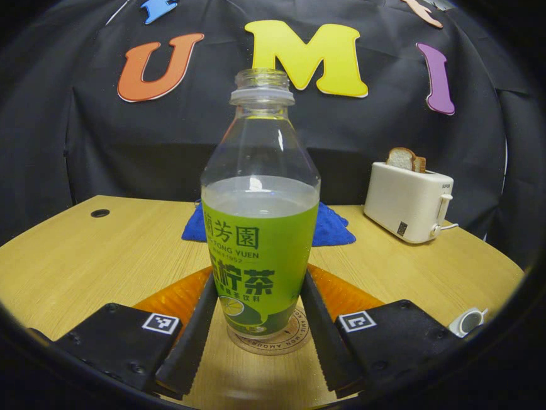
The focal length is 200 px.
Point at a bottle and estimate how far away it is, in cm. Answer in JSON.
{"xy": [260, 181], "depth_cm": 8.1}
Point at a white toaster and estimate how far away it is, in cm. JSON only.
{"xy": [409, 196], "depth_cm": 29.3}
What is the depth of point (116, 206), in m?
0.431
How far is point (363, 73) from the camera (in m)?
0.413
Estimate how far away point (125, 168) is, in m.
0.497
